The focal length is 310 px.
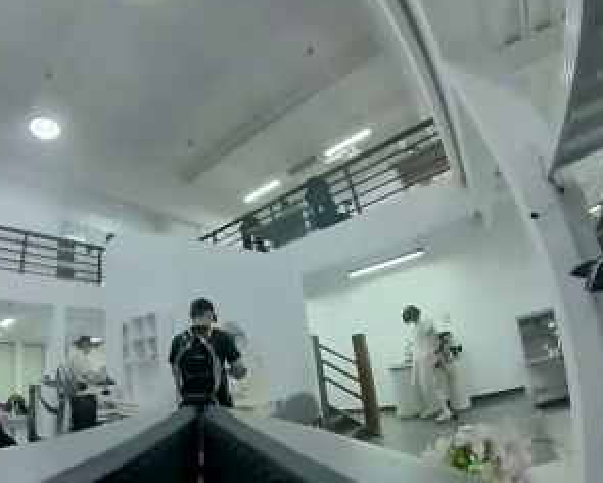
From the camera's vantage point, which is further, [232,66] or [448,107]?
[232,66]

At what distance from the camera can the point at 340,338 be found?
5.396 meters

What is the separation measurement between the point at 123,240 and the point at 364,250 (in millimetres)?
3992

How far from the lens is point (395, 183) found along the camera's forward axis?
460.9cm

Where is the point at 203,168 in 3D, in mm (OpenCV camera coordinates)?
(-2251, -1758, 7000)

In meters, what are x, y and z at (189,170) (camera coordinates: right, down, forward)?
(-2.632, -1.748, 7.041)

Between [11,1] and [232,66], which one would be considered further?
[232,66]

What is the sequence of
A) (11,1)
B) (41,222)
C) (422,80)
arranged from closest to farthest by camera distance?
1. (422,80)
2. (11,1)
3. (41,222)

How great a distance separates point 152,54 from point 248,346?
469.3cm

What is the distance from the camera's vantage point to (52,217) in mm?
4777

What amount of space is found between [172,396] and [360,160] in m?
4.193

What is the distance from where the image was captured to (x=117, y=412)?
312.6cm

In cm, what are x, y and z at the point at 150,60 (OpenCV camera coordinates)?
(-229.9, -306.2, 430.6)

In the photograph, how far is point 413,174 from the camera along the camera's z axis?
4.410m

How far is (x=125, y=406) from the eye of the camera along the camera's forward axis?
3111 millimetres

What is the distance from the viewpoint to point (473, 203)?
3.996 m

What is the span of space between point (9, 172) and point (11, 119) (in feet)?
3.618

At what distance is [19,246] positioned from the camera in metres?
3.946

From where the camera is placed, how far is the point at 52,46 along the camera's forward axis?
3352 millimetres

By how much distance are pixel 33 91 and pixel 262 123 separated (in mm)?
4488

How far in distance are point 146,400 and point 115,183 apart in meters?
4.889

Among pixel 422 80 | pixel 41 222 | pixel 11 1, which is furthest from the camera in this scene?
pixel 41 222

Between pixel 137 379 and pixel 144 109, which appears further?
pixel 144 109
